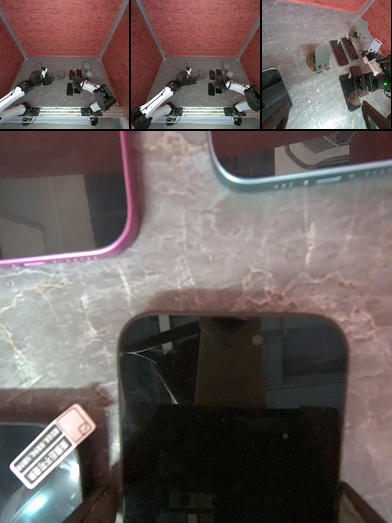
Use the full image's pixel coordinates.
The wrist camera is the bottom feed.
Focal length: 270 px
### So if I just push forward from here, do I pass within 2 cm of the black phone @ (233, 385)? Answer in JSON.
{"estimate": false}

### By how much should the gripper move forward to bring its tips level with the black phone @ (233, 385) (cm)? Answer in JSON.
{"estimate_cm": 0.9}

